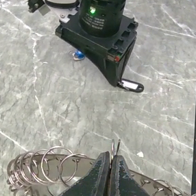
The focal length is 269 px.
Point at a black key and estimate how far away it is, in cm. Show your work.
Pixel: (131, 87)
Edges: (119, 81), (143, 90)
Apparent size = sqrt((143 - 119)^2 + (90 - 81)^2) = 26 px
Real size ≈ 4.2 cm
Distance = focal length * real size / apparent size = 269 * 4.2 / 26 = 43.5 cm
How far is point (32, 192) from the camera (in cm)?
34.3
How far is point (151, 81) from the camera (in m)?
0.462
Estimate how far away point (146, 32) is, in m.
0.542
